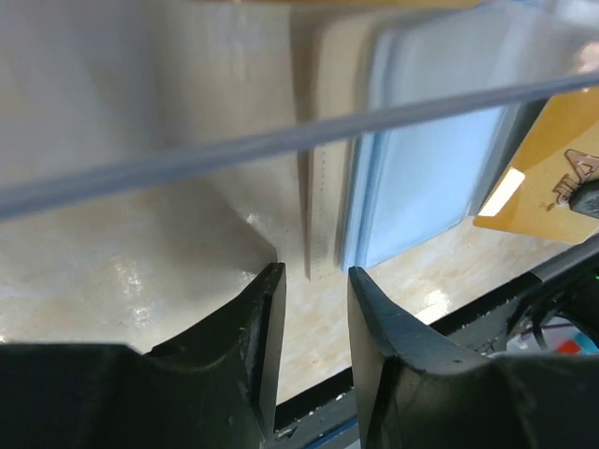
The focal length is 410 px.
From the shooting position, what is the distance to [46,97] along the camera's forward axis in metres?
0.08

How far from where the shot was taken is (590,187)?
0.16 m

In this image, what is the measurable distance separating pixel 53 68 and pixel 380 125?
85 mm

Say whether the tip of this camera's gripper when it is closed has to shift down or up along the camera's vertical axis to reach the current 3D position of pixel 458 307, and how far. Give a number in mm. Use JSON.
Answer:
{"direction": "down", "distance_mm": 42}

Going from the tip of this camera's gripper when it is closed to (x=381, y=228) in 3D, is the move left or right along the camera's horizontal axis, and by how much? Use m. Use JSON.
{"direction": "right", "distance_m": 0.027}

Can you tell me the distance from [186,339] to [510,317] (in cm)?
38.0

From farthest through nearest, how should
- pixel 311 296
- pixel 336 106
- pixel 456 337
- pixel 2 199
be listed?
pixel 456 337
pixel 311 296
pixel 336 106
pixel 2 199

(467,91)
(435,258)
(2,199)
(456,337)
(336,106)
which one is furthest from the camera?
(456,337)

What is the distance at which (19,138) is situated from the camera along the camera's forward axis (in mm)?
82

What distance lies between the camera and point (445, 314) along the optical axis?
0.956 ft

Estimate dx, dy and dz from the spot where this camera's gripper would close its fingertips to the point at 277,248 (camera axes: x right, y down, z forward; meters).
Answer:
(-0.013, -0.011, -0.004)

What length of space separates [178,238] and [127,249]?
0.045 ft

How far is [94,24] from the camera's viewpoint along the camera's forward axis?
0.248ft

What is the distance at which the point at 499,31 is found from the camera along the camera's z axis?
126 millimetres

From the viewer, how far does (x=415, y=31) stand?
11.2 cm

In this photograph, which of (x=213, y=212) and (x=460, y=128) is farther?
(x=460, y=128)

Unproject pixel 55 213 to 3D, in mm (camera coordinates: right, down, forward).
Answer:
(-57, -3, 96)

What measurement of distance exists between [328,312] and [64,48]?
154 millimetres

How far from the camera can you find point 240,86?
98 mm

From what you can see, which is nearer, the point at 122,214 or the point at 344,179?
the point at 122,214

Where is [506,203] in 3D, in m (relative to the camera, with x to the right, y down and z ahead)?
(0.092, -0.009, 0.175)

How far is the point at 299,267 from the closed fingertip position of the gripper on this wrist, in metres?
0.01

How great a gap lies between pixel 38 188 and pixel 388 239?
0.398 ft

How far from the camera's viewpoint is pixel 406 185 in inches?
5.78

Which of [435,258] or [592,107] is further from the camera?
[435,258]

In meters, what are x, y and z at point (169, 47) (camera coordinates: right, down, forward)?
(-0.027, -0.037, 0.084)

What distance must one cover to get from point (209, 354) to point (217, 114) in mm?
58
